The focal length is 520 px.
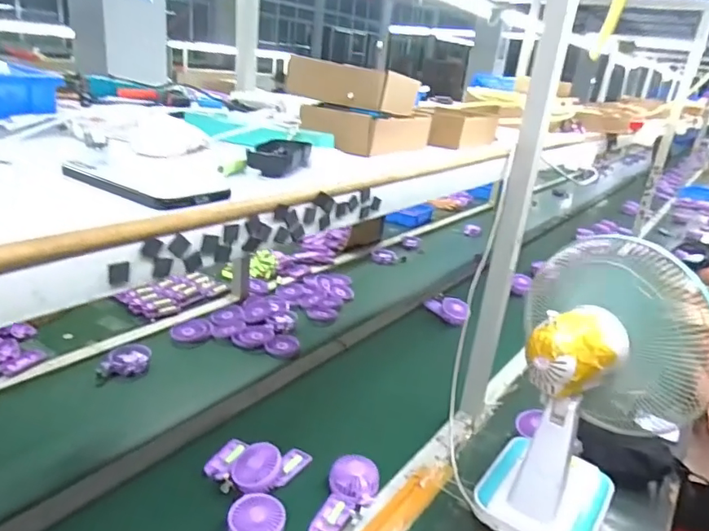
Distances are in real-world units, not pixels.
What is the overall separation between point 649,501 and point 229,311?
1.066 meters

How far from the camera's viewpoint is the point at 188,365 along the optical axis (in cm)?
123.4

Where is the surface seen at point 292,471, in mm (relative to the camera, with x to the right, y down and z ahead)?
(-113, 373, 940)

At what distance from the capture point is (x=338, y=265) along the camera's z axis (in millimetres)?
1813

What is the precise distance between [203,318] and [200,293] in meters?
0.088

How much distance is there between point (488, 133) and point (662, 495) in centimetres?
76.0

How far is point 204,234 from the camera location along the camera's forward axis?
1.415ft

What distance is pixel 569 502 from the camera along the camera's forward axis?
903mm

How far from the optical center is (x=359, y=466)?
3.085ft

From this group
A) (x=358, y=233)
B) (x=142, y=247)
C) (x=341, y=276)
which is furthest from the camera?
(x=358, y=233)

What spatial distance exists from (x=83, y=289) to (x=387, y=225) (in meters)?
1.869

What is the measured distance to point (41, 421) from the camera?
0.989 m

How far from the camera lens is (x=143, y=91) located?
0.946m

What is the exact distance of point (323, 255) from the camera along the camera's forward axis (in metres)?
1.867

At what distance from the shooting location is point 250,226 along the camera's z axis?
1.534ft

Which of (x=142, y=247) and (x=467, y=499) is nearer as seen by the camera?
(x=142, y=247)

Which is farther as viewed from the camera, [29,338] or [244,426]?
[29,338]

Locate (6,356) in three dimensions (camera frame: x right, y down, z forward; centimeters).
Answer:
(-77.0, 20.1, 114.9)

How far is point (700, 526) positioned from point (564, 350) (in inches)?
36.45

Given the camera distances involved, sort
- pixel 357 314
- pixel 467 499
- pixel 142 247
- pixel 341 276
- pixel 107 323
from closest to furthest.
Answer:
pixel 142 247 < pixel 467 499 < pixel 107 323 < pixel 357 314 < pixel 341 276

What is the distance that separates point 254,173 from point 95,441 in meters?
0.757

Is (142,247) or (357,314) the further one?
(357,314)

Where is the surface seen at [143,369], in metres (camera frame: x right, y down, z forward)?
(-0.482, 0.238, 1.187)
